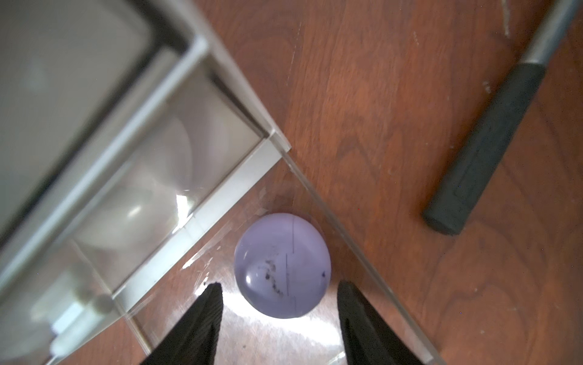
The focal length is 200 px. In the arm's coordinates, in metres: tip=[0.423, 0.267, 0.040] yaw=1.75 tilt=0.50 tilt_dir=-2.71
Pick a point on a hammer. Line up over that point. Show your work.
Hammer: pixel (485, 136)
Going straight down, the gripper lands at: (285, 290)
Error right in the picture: about 0.096 m
Error up in the picture: about 0.071 m
Picture right, in the arm's axes = (cos(yaw), sin(yaw)) = (cos(1.75), sin(1.75)) = (-0.178, 0.984)
Picture up, in the arm's axes = (-sin(yaw), cos(yaw)) = (-0.984, -0.178)
Move = error right * picture right + error up * picture up = 0.096 * (-0.178, 0.984) + 0.071 * (-0.984, -0.178) = (-0.087, 0.082) m
New position = tip + move = (0.423, 0.267) + (-0.087, 0.082) = (0.336, 0.349) m
Distance to move = sqrt((-0.087)^2 + 0.082^2) = 0.120 m
Lined up to begin with (within 0.02 m)? 0.120 >= 0.02, so no
